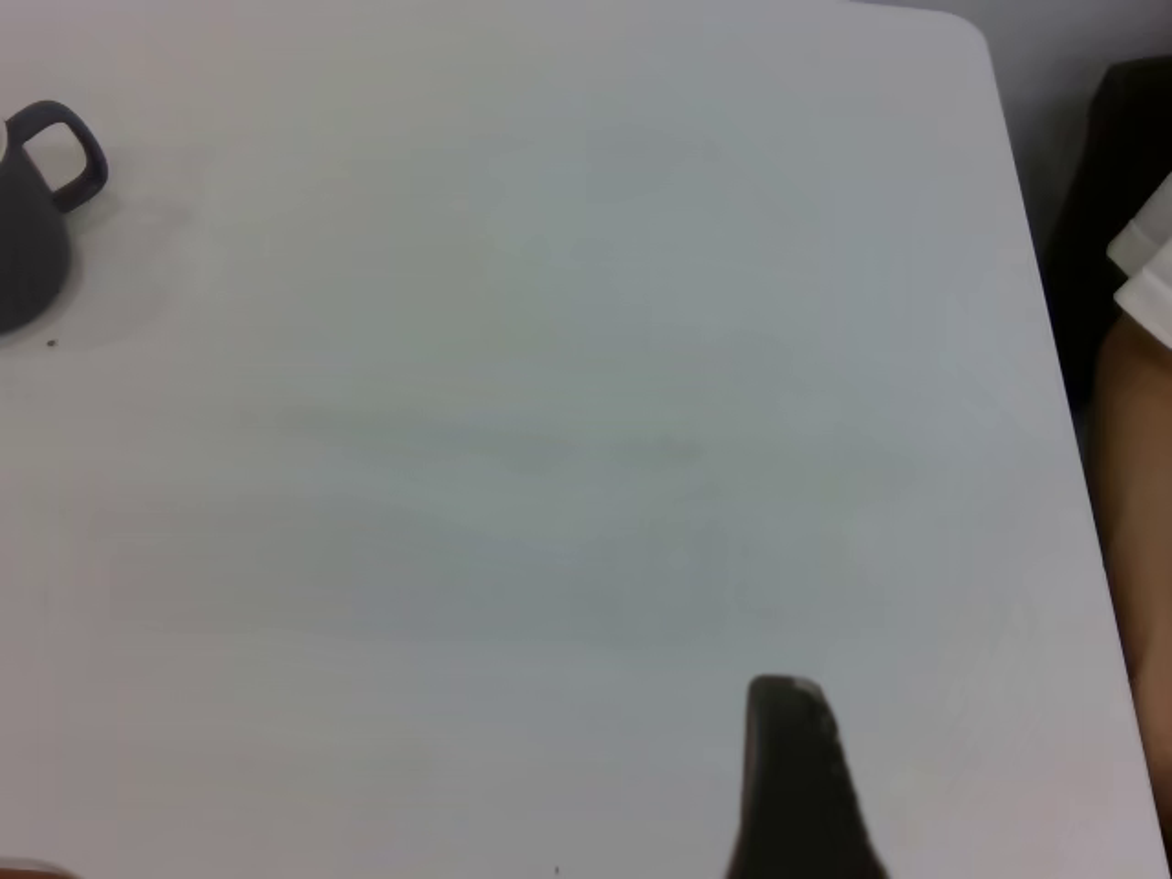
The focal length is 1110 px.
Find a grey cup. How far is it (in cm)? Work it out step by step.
Location: (28, 220)
Endpoints: (54, 101), (54, 301)
Size in pixels = 301 - 101 = 200 px
Physical size: about 9.6 cm
Distance = focal length * physical size / size in pixels = 1110 * 9.6 / 200 = 53.3 cm
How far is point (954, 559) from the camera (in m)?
0.520
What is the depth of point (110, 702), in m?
0.461
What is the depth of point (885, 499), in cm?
53.5
